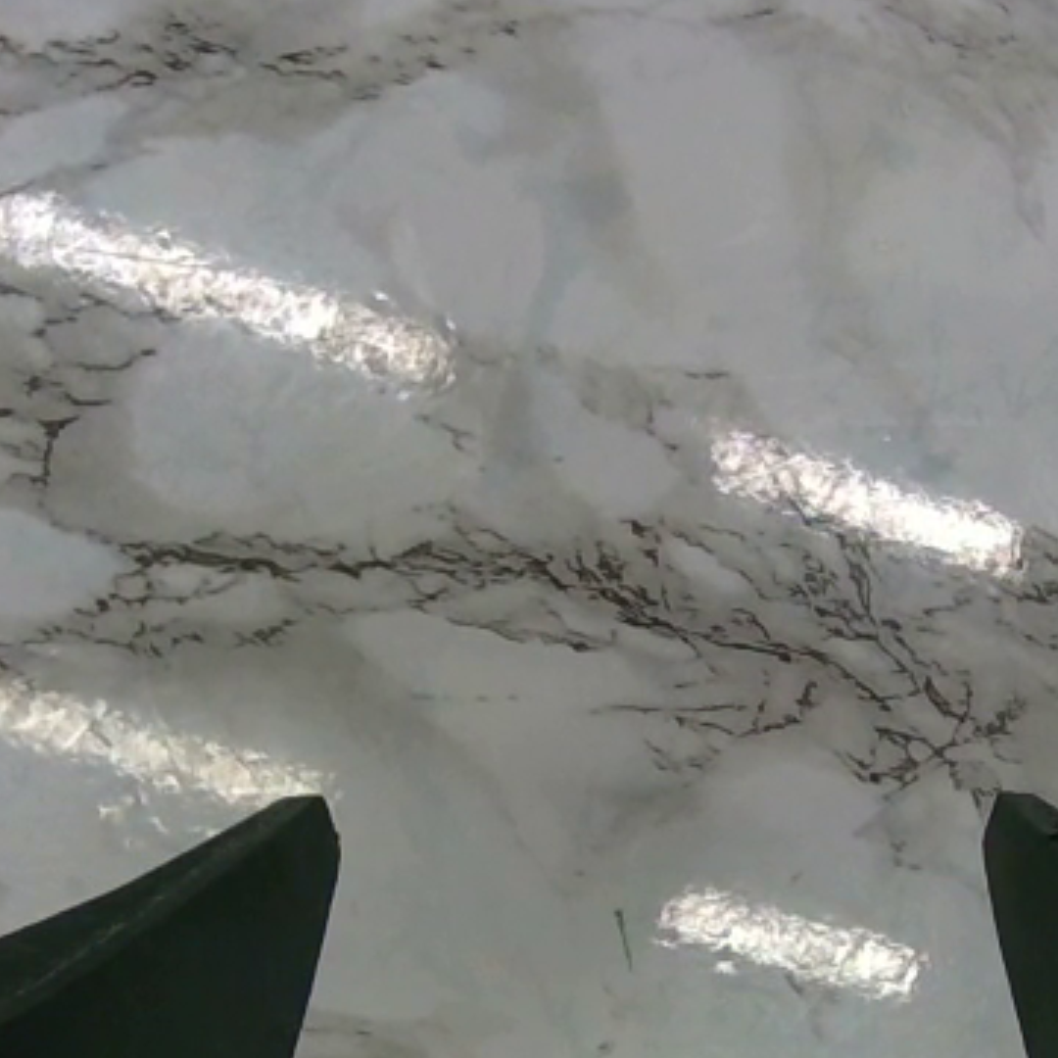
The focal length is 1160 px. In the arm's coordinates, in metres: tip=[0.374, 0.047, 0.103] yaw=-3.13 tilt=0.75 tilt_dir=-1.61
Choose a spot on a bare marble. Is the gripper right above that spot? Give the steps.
Bare marble: at (645, 427)
Going straight down, the gripper lands at: (650, 714)
Offset right in the image ≈ 0.000 m
Offset up in the image ≈ 0.057 m
Image right, in the arm's axes = (cos(yaw), sin(yaw)) = (cos(-3.13), sin(-3.13)) = (-1.000, -0.012)
Image up, in the arm's axes = (-sin(yaw), cos(yaw)) = (0.012, -1.000)
Move = offset right × image right + offset up × image up = 0.000 × (-1.000, -0.012) + 0.057 × (0.012, -1.000) = (0.001, -0.057) m
New position = tip + move = (0.374, 0.047) + (0.001, -0.057) = (0.375, -0.010) m
Distance to move = √(0.001² + (-0.057)²) = 0.057 m
Lined up (within 0.02 m)? 0.057 ≥ 0.02, so no
